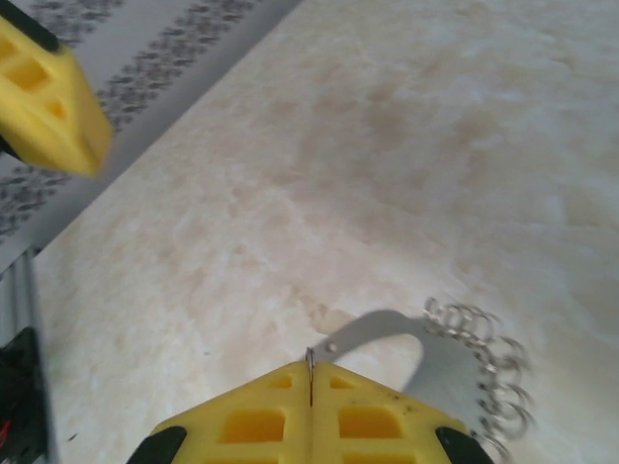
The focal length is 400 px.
does the camera sit more than 0.4 meters from the spot at (389, 38)
[1] Yes
[2] No
[1]
At what distance from the camera does the spot at (182, 161) appear?
[1] 0.17 meters
[2] 0.09 meters
[3] 0.32 meters
[4] 0.60 meters
[4]
Quick sanity check: the spot at (562, 253) more than 0.4 meters out from the camera?
[1] Yes
[2] No
[2]
In three-dimensional space, how far apart are the spot at (389, 38) and the spot at (540, 292)?
[1] 0.39 meters
[2] 0.56 meters
[1]
